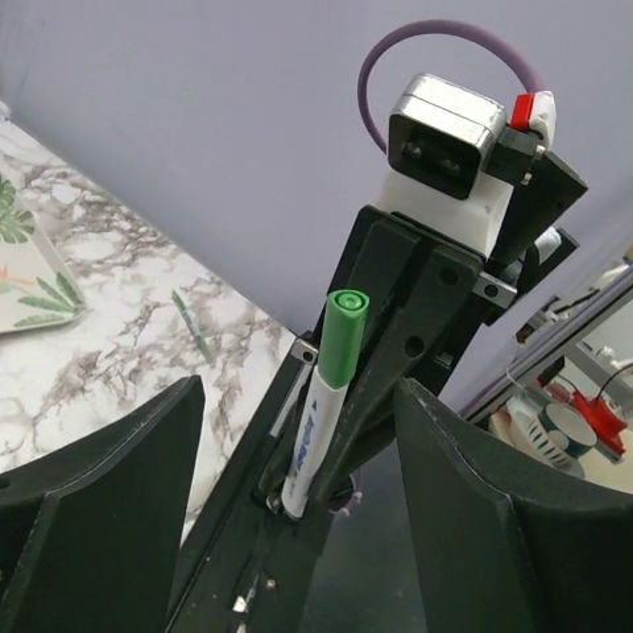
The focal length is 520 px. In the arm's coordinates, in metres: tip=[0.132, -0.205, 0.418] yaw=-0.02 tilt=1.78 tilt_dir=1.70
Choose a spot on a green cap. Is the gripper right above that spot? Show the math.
Green cap: at (347, 306)
Where the gripper would land: below the picture
Error right in the picture ≈ 0.002 m
Error up in the picture ≈ 0.013 m
Picture right, in the arm's axes = (cos(yaw), sin(yaw)) = (cos(-0.02), sin(-0.02)) = (1.000, -0.020)
Picture up, in the arm's axes = (-sin(yaw), cos(yaw)) = (0.020, 1.000)
Move = error right * picture right + error up * picture up = 0.002 * (1.000, -0.020) + 0.013 * (0.020, 1.000) = (0.002, 0.013) m
Goal = tip + move = (0.132, -0.205) + (0.002, 0.013) = (0.134, -0.192) m
Distance to move = sqrt(0.002^2 + 0.013^2) = 0.013 m
Lined up (within 0.02 m)? 0.013 < 0.02, so yes
